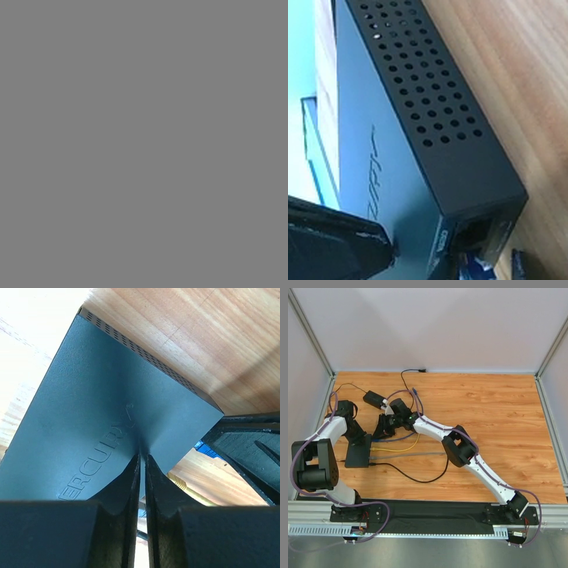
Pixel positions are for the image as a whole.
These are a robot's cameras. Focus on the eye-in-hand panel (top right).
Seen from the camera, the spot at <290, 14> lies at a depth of 18.2 in.
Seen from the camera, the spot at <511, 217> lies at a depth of 5.6 in.
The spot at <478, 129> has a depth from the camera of 5.8 in.
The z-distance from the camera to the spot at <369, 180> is 7.8 in.
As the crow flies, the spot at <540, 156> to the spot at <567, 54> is 1.1 in.
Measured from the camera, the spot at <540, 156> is 5.0 in away.
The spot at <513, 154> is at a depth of 5.5 in.
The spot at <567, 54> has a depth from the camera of 4.3 in.
